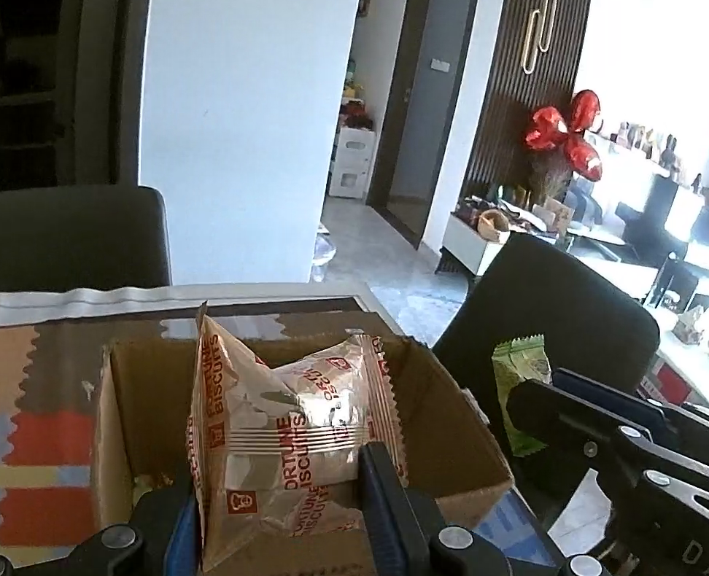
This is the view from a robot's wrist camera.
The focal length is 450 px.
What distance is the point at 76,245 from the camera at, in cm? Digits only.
62.4
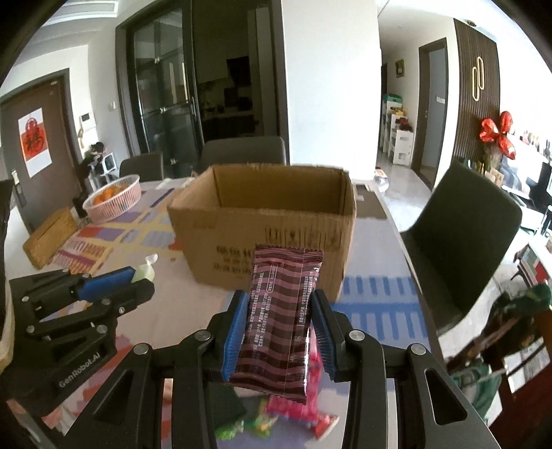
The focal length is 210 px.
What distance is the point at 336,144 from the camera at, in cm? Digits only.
126.3
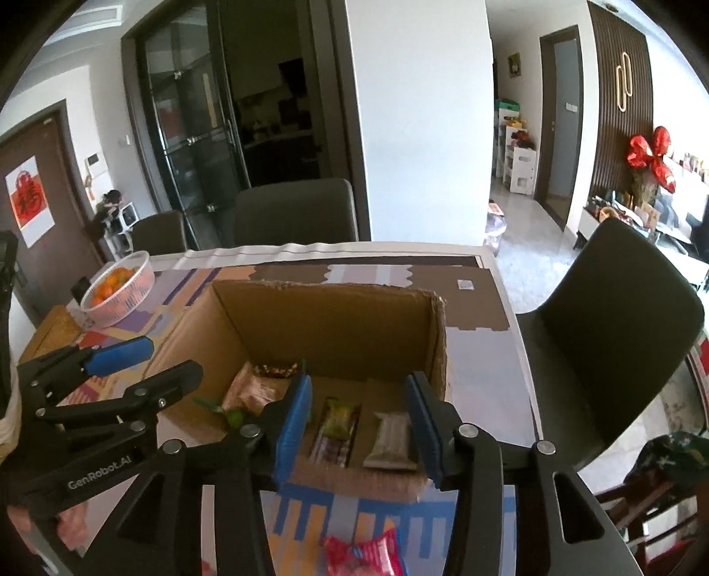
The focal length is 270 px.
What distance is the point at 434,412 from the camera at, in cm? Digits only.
8.3
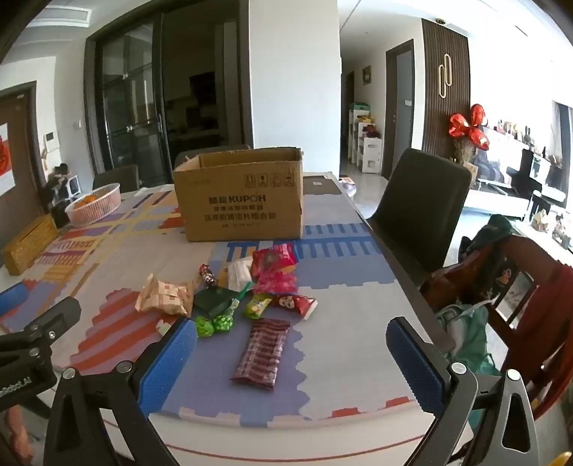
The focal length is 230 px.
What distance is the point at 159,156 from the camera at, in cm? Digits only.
163.6
